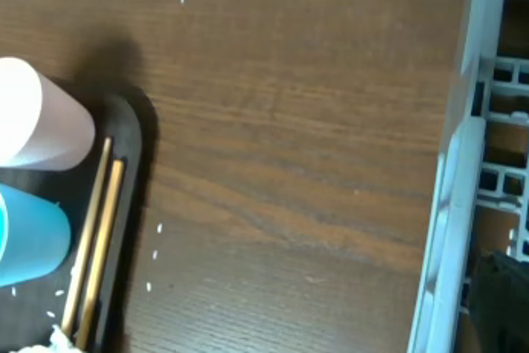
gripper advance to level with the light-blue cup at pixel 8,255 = 175 millimetres
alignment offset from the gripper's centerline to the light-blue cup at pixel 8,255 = left 135 millimetres; down 141 millimetres
